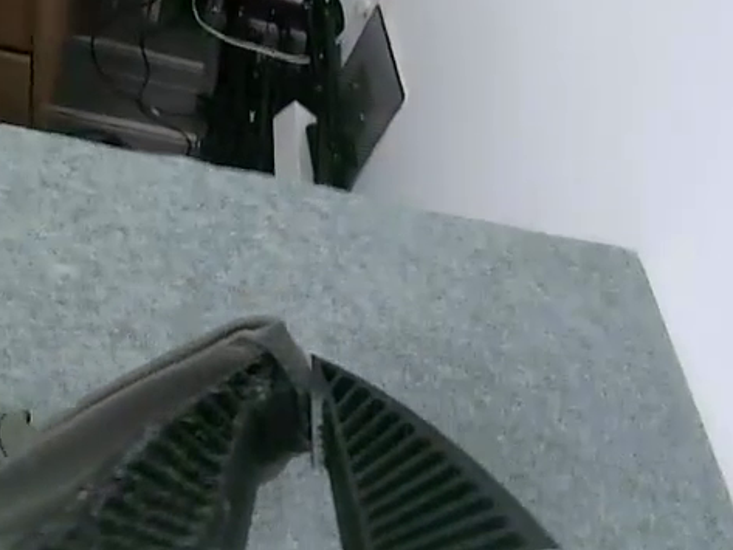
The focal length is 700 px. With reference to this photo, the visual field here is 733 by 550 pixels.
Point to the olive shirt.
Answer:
(87, 429)

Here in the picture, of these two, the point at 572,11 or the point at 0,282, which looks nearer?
the point at 0,282

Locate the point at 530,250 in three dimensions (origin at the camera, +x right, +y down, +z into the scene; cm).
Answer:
(12.7, -1.9, 55.1)

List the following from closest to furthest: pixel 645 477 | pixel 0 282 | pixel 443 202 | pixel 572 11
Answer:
pixel 0 282, pixel 645 477, pixel 572 11, pixel 443 202

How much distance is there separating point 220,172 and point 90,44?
0.93 m

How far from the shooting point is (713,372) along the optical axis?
0.54 metres

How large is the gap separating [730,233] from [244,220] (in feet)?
1.17

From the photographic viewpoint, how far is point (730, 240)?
0.53m

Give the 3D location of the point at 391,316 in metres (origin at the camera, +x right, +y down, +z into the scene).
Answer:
(0.017, 0.028, 0.476)

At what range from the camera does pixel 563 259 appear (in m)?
0.56

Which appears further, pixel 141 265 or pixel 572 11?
pixel 572 11

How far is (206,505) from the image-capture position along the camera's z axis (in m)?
0.09

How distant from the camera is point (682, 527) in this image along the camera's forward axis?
1.542 feet

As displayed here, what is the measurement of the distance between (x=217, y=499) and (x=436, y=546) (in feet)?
0.10

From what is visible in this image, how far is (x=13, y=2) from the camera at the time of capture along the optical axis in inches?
35.98

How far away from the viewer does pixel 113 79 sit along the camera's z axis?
124.3 cm

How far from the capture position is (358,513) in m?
0.09

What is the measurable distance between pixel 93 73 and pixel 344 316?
98.3 centimetres
